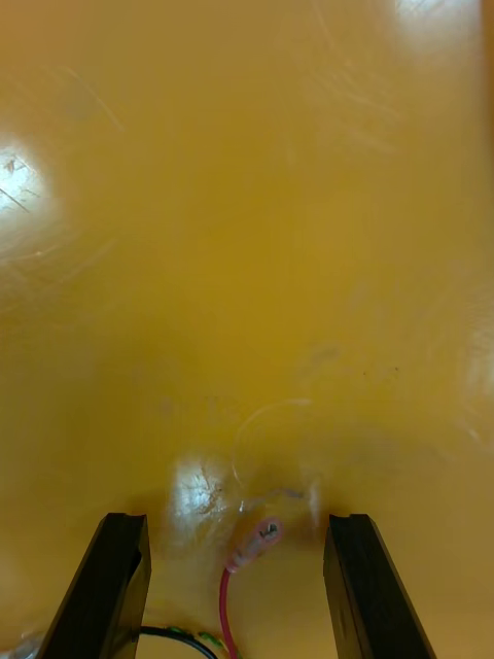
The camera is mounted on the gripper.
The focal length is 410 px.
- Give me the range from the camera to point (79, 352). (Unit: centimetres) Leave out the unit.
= 8.9
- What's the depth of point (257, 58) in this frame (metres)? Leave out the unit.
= 0.071
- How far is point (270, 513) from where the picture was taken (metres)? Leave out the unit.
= 0.103
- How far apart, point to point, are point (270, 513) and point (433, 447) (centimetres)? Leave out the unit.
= 4.3
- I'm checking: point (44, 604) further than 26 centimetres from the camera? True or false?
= false
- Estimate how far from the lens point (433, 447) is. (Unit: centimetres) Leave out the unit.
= 9.7
